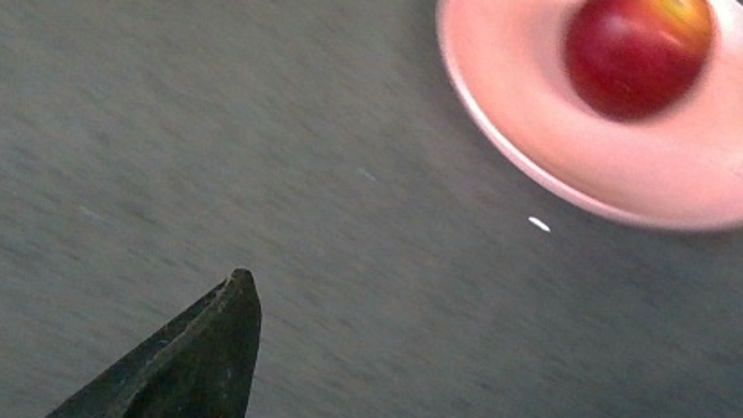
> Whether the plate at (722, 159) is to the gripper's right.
Yep
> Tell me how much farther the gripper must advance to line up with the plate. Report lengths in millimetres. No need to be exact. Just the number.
270
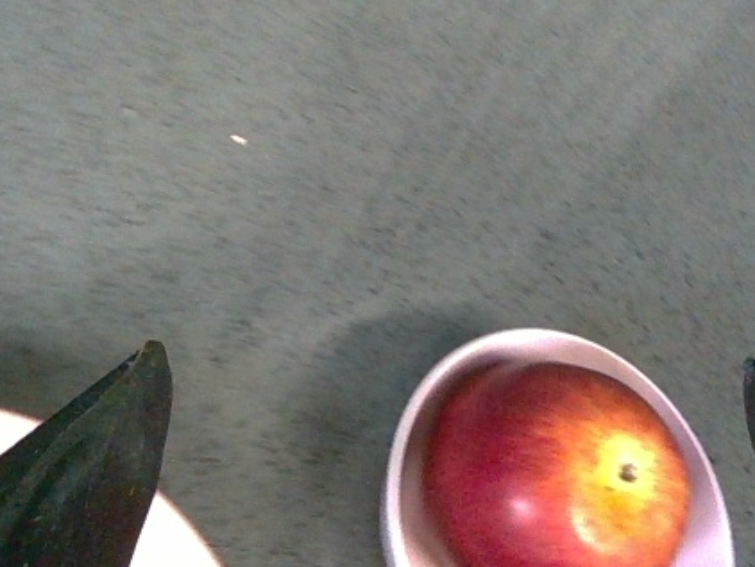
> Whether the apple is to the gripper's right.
Yep
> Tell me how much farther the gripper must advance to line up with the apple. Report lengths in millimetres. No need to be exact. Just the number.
58
